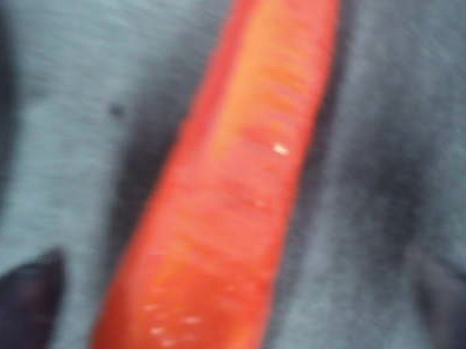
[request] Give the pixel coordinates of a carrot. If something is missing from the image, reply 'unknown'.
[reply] <233, 195>
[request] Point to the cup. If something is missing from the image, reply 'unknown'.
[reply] unknown
